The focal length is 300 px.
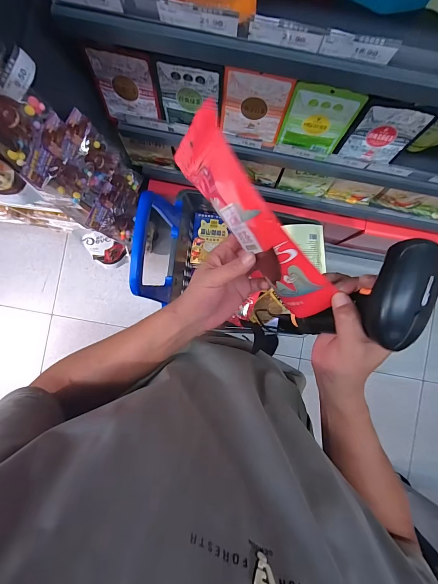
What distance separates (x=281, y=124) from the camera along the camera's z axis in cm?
65.6

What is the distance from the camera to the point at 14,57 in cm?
40.5

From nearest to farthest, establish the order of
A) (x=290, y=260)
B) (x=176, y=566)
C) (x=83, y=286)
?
(x=176, y=566) → (x=290, y=260) → (x=83, y=286)

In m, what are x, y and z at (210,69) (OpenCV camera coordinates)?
(-0.016, -0.408, 0.557)

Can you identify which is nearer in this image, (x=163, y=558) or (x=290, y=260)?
(x=163, y=558)

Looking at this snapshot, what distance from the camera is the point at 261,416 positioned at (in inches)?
12.93

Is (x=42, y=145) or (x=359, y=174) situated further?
(x=359, y=174)

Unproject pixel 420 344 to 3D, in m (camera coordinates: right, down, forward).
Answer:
(0.945, 0.245, 1.423)

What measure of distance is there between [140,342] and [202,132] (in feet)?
0.82

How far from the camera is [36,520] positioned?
179 mm

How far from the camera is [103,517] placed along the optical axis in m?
0.19

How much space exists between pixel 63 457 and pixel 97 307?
4.282 ft

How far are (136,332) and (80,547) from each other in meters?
0.23

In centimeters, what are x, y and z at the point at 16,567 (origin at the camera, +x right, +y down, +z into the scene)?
(-10.5, 14.3, 15.7)

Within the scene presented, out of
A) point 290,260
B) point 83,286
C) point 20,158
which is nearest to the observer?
point 290,260

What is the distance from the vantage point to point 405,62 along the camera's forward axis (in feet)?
1.39

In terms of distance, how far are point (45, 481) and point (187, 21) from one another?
1.802ft

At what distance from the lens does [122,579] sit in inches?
6.53

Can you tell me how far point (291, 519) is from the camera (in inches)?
9.22

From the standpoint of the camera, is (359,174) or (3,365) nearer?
(359,174)

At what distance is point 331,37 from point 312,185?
51.7cm

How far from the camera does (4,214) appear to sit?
1220 millimetres

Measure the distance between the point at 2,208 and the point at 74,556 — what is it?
137.7 centimetres
